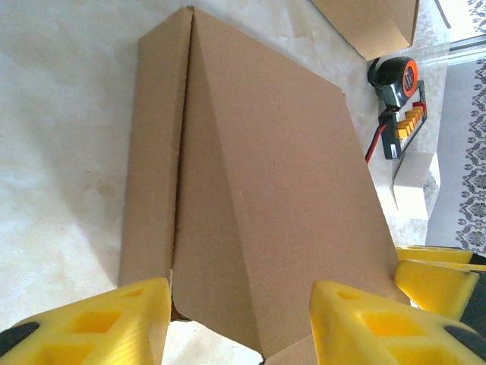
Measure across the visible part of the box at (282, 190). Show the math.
Physical size ≈ 17.3 cm
Opposite edges: (126, 177), (378, 199)
Apparent size = √((378 − 126)² + (199 − 177)²) = 253 px
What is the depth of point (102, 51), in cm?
16.2
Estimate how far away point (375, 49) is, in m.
0.342
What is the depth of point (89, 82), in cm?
15.9
